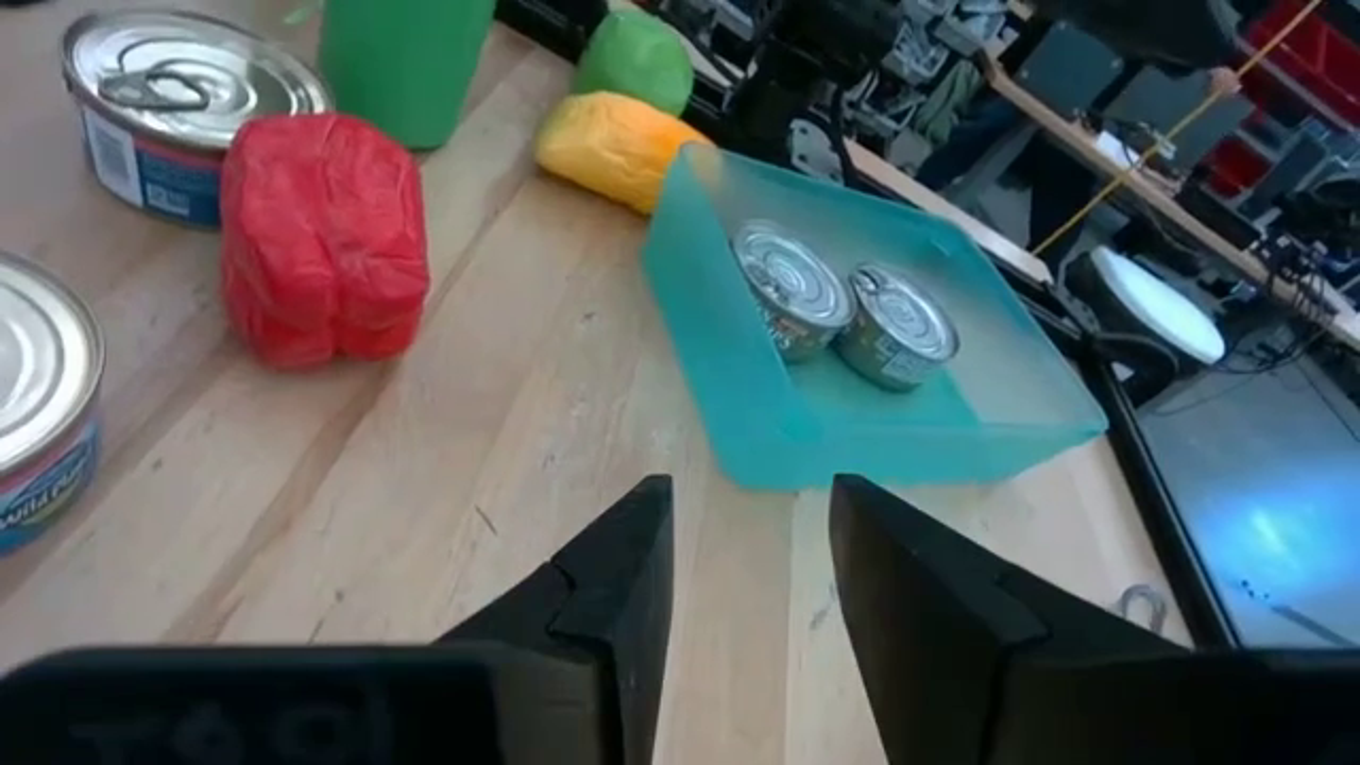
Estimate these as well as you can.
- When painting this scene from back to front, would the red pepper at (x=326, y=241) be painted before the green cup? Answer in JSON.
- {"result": "no"}
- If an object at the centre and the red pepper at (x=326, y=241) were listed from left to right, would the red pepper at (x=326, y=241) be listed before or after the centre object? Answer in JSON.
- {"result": "before"}
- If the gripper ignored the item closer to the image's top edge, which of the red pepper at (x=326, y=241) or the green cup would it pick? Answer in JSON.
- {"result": "the red pepper"}
